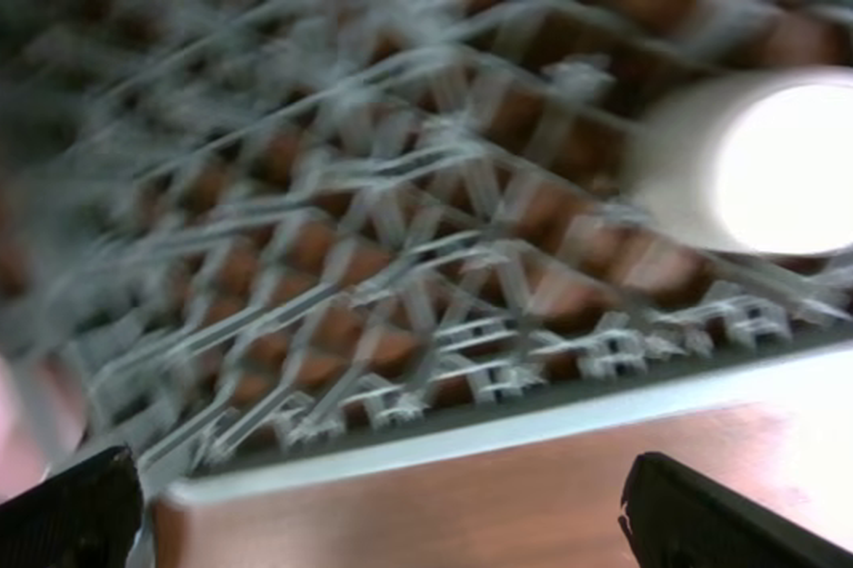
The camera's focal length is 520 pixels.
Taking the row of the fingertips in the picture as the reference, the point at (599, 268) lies above it.
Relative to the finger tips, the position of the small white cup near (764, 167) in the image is higher.
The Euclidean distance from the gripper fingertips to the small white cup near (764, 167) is 0.159m.
